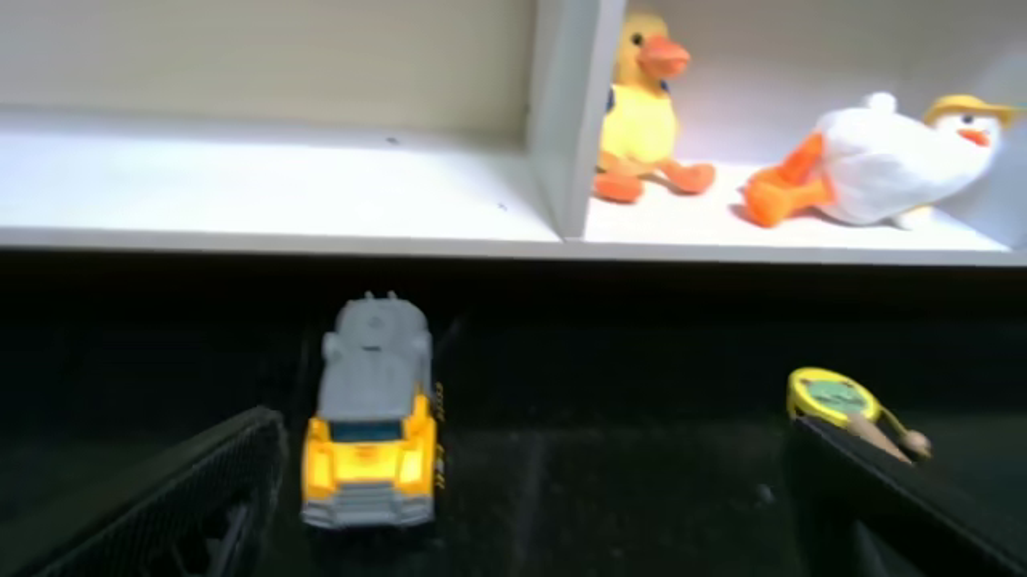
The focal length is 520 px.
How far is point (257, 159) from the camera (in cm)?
36.5
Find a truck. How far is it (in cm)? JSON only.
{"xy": [373, 420], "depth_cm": 22.5}
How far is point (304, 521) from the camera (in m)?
0.248
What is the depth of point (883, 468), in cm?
7.3
